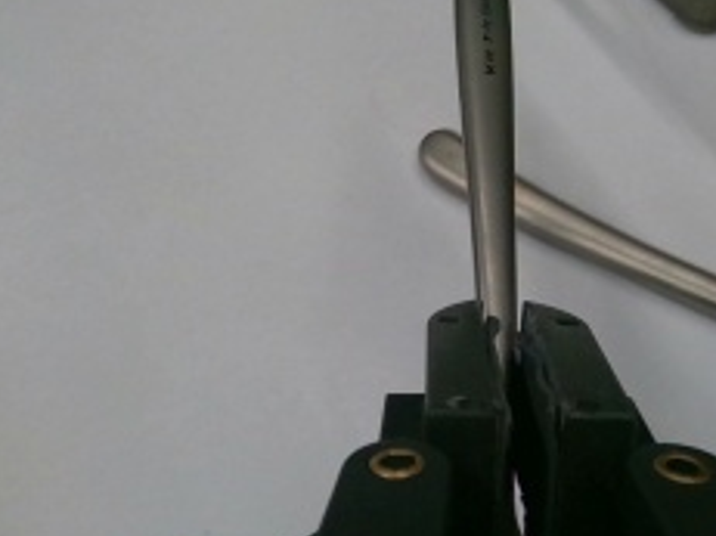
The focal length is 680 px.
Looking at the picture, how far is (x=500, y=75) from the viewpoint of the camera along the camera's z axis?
0.364 ft

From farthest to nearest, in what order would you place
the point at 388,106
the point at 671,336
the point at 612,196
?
the point at 388,106
the point at 612,196
the point at 671,336

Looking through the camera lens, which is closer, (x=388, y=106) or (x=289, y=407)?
(x=289, y=407)

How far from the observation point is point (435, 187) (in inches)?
8.31

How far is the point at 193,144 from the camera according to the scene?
23.5cm

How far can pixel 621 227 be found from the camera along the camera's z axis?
19.3 centimetres

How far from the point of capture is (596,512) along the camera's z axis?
71mm

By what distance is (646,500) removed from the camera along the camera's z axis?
0.060 m

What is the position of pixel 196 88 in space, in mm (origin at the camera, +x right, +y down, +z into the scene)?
(-56, -63, 249)

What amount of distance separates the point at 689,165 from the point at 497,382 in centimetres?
15.5

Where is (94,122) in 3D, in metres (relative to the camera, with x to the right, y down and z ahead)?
(-0.090, -0.050, 0.247)

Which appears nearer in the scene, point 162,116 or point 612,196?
point 612,196

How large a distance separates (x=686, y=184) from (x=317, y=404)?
0.421ft

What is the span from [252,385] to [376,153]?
0.280 ft

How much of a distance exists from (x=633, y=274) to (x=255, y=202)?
0.382 ft

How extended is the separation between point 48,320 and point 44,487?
5.0 centimetres

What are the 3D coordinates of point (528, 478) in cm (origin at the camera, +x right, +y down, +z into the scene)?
(2.2, 2.7, 8.2)

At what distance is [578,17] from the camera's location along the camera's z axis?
244mm

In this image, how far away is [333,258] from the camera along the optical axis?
0.664 feet

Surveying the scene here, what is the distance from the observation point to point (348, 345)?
0.186 meters

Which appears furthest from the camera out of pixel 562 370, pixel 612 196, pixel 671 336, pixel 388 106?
pixel 388 106

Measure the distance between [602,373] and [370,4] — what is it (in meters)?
0.215

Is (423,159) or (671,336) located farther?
(423,159)
